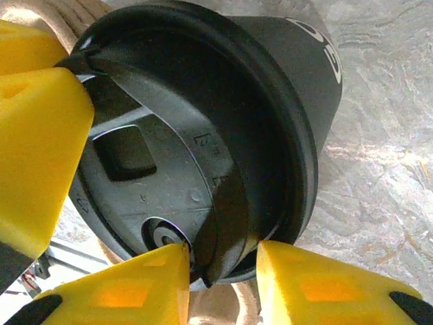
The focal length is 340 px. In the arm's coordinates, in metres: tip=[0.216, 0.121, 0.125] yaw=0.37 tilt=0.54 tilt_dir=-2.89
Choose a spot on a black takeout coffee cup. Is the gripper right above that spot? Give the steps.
Black takeout coffee cup: at (231, 112)
Where the gripper would land: (226, 257)
Error right in the image ≈ 0.002 m
Error up in the image ≈ 0.043 m
Image right, in the arm's axes = (cos(yaw), sin(yaw)) = (cos(0.37), sin(0.37)) = (0.932, 0.362)
Image up, in the arm's axes = (-sin(yaw), cos(yaw)) = (-0.362, 0.932)
Move = error right × image right + error up × image up = 0.002 × (0.932, 0.362) + 0.043 × (-0.362, 0.932) = (-0.014, 0.041) m
New position = tip + move = (0.216, 0.121) + (-0.014, 0.041) = (0.202, 0.162) m
Distance to move = √((-0.014)² + 0.041²) = 0.043 m
Lined up (within 0.02 m)? 0.043 ≥ 0.02, so no
